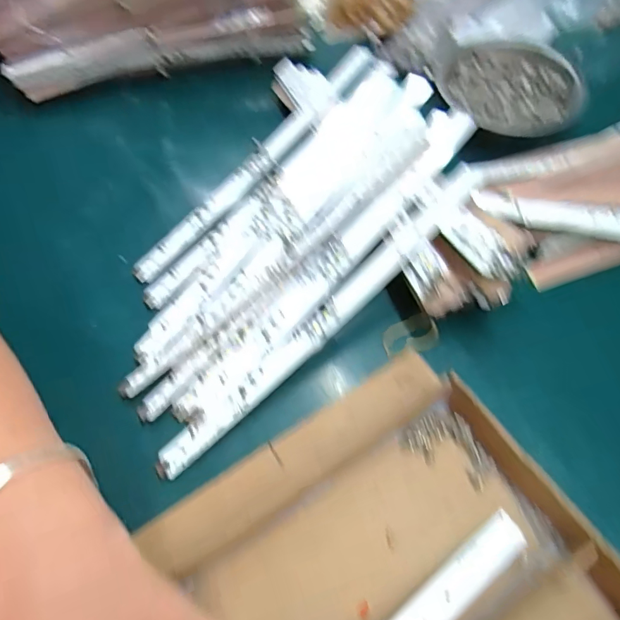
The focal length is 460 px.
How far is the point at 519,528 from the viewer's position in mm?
268

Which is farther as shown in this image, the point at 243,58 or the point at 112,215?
the point at 243,58

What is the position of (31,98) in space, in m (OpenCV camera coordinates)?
(-0.267, -0.203, 0.445)

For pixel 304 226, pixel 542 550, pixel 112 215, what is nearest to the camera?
pixel 542 550

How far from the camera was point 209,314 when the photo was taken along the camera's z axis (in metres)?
0.34

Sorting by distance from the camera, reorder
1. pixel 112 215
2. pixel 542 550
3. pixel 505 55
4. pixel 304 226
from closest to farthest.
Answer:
pixel 542 550 → pixel 304 226 → pixel 112 215 → pixel 505 55

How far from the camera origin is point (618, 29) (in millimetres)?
505

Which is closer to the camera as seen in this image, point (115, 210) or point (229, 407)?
point (229, 407)

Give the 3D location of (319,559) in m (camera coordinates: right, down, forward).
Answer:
(0.006, 0.143, 0.265)

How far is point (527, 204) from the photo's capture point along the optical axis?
0.34 m

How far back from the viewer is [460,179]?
32.3 cm

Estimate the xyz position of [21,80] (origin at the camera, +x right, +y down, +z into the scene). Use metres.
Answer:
(-0.271, -0.216, 0.436)

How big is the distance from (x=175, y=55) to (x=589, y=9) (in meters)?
0.44

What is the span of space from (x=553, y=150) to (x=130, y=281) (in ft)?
1.21

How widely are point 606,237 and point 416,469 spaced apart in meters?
0.23

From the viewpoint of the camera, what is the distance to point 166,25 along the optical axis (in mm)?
443

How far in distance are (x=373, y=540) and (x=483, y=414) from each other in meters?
0.10

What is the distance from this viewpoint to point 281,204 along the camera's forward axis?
360mm

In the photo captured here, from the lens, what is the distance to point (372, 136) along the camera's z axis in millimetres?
358

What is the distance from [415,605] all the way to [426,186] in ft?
0.85

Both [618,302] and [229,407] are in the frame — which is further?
[618,302]

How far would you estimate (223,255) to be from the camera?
0.36m

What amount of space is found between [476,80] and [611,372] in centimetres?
28.4
